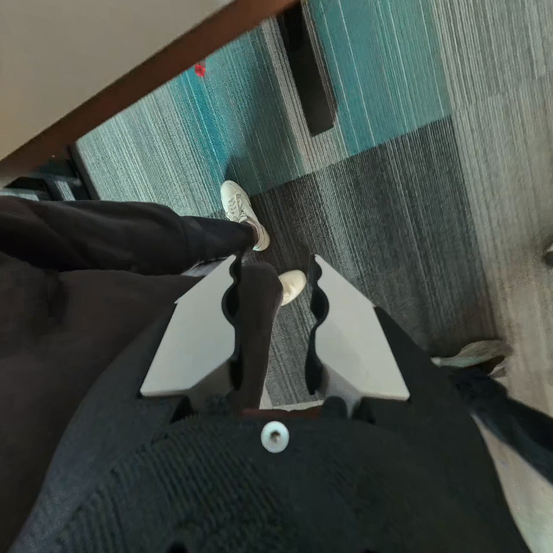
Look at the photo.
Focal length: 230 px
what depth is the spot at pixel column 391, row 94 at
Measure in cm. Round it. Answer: 72 cm.
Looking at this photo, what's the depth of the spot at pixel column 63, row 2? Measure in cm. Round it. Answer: 20 cm.
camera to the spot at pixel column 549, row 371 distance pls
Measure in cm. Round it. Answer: 80 cm.
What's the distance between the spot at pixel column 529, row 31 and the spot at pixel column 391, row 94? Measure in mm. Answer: 350 mm.
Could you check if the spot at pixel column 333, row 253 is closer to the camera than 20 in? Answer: No.
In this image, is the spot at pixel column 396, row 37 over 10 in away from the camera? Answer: Yes.
